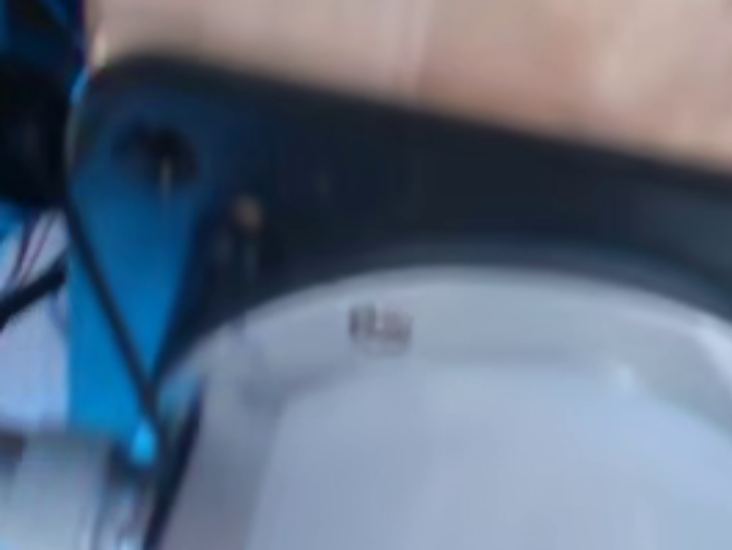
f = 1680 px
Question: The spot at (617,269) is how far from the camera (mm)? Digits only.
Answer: 217

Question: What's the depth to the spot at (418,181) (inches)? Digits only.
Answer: 8.5

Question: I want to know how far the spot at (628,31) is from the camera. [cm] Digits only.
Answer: 20.2

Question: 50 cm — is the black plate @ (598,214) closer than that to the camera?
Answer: Yep.

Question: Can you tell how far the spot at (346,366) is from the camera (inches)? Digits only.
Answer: 9.1

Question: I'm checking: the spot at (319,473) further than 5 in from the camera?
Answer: Yep.

